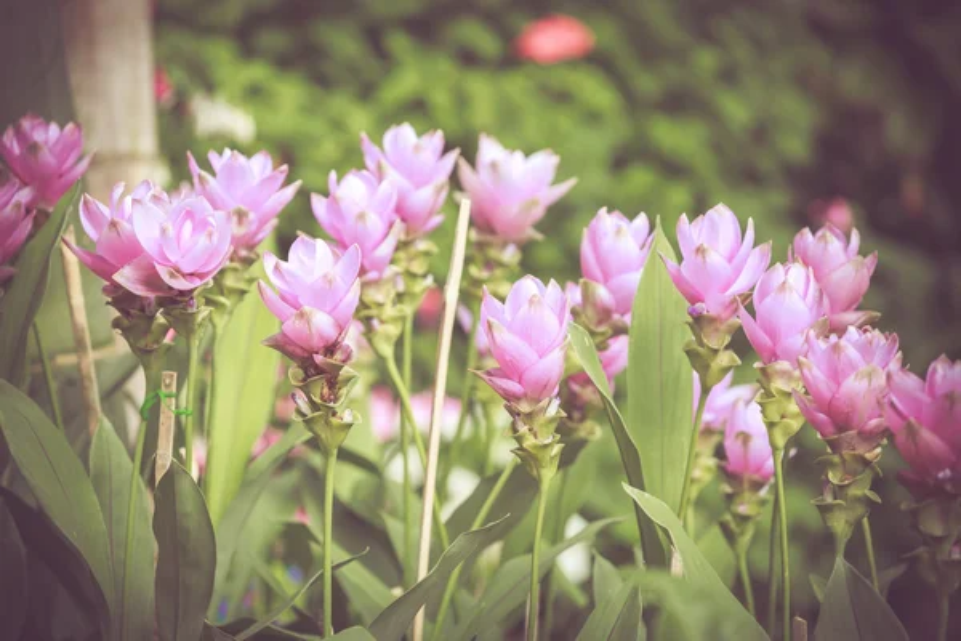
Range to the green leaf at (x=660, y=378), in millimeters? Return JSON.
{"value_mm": 999}

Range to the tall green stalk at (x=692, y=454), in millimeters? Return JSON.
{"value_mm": 964}

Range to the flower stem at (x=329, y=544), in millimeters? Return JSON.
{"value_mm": 923}

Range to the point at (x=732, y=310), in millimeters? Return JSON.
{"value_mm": 933}

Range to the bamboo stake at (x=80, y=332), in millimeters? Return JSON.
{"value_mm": 1013}

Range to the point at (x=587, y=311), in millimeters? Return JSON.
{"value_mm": 1023}

